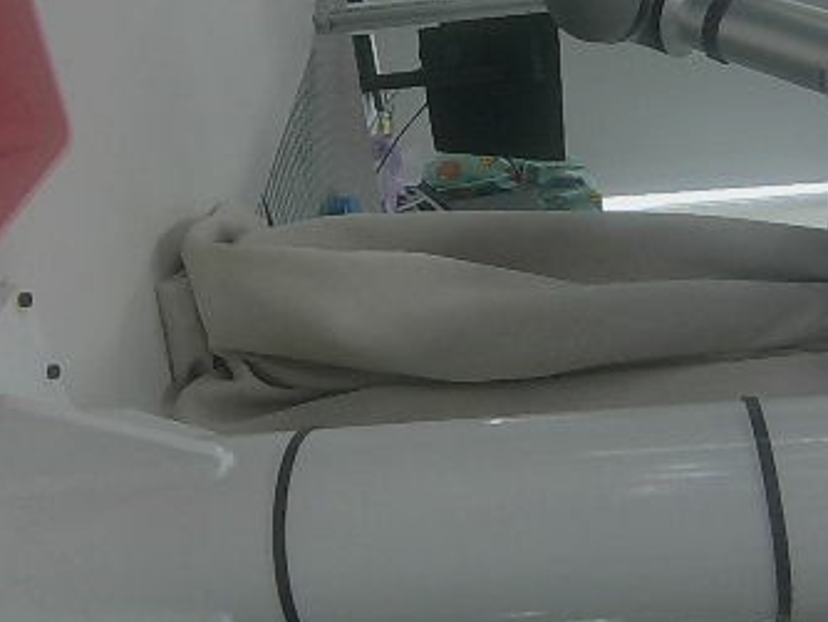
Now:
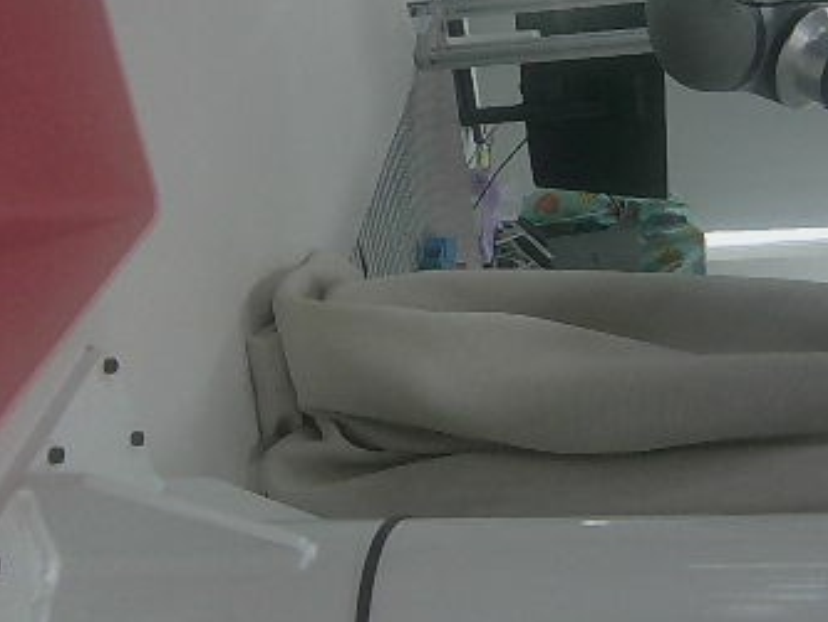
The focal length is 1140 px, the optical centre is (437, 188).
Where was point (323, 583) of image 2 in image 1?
[242, 489]
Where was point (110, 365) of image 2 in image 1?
[24, 299]
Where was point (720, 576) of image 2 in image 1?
[610, 459]
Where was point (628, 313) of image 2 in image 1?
[526, 250]
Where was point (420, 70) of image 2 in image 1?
[319, 34]
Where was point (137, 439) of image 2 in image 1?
[53, 373]
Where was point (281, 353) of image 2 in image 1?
[191, 296]
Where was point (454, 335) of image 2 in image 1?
[361, 274]
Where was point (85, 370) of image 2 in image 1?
[1, 303]
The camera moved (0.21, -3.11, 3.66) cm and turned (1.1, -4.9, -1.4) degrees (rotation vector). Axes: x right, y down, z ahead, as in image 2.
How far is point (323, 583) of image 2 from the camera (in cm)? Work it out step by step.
Same point in image 1: (242, 489)
Lens distortion: small
Corrected for the turn = (242, 489) rotated by (-1.1, 4.9, 1.4) degrees = (333, 505)
Parallax in y = 505 - 583 = -78 px
Pixels from centre = 505 - 188 = 317 px
Depth = (focal length * move down - pixels from centre * move ahead) / parallax = (1140 * (-3.11) - 317 * 3.66) / (-78) = (-3545.4 - 1160.22) / (-78) = -4705.62 / (-78) = 60.3 cm
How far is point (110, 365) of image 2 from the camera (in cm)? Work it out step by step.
Same point in image 1: (24, 299)
Lens distortion: small
Corrected for the turn = (24, 299) rotated by (-1.1, 4.9, 1.4) degrees = (128, 309)
Parallax in y = 309 - 365 = -56 px
Pixels from centre = 309 - 188 = 121 px
Depth = (focal length * move down - pixels from centre * move ahead) / parallax = (1140 * (-3.11) - 121 * 3.66) / (-56) = (-3545.4 - 442.86) / (-56) = -3988.26 / (-56) = 71.2 cm
